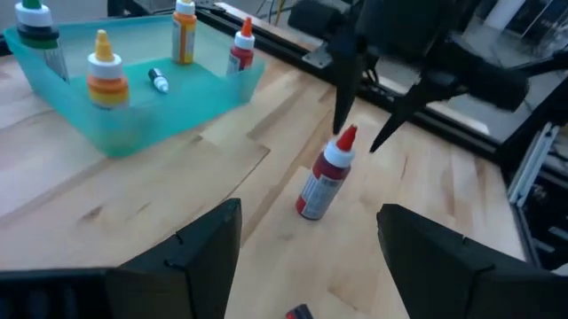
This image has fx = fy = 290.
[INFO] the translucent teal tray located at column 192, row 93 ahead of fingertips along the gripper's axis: 9.7 inches
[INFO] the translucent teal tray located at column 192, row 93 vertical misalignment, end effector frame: 0.7 inches up
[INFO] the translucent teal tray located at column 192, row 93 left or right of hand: left
